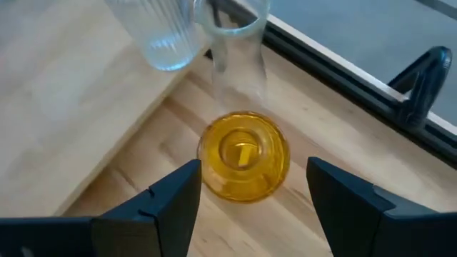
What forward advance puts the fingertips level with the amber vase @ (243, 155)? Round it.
0.04 m
